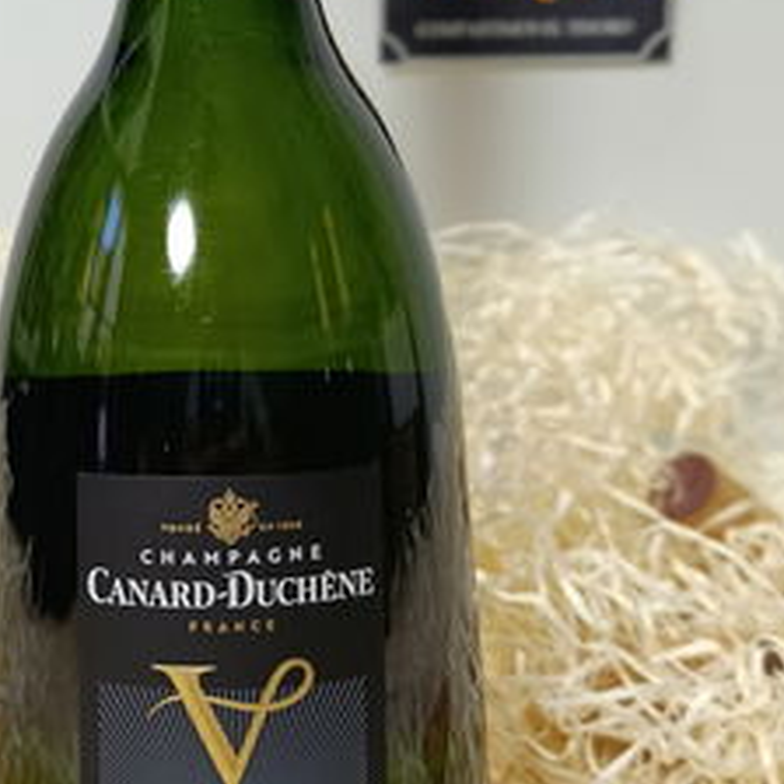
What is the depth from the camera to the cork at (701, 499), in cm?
41.5
